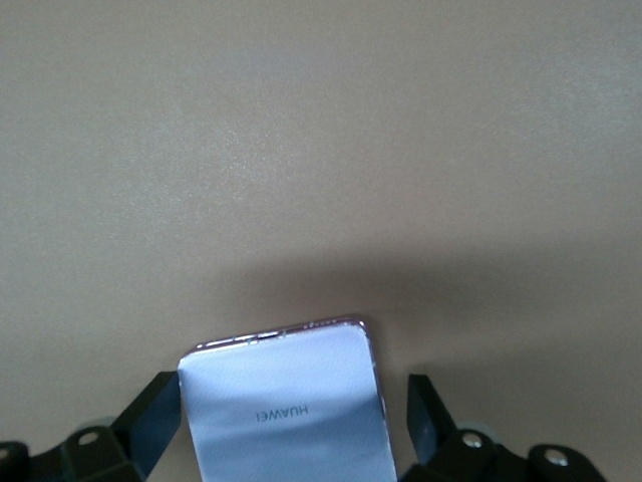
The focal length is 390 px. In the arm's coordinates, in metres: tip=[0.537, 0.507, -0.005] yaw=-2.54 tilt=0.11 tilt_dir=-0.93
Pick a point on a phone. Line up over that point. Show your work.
Phone: at (284, 404)
Where the gripper would land: (298, 384)
Gap right in the picture ≈ -0.005 m
Gap up in the picture ≈ -0.002 m
Picture right, in the arm's axes = (cos(yaw), sin(yaw)) = (cos(-2.54), sin(-2.54)) = (-0.824, -0.566)
Picture up, in the arm's axes = (-sin(yaw), cos(yaw)) = (0.566, -0.824)
Move = gap right × picture right + gap up × picture up = -0.005 × (-0.824, -0.566) + (-0.002) × (0.566, -0.824) = (0.003, 0.004) m
New position = tip + move = (0.537, 0.507) + (0.003, 0.004) = (0.540, 0.511) m
Length of the move = √(0.003² + 0.004²) = 0.005 m
Lined up already (within 0.02 m)? 0.005 < 0.02, so yes
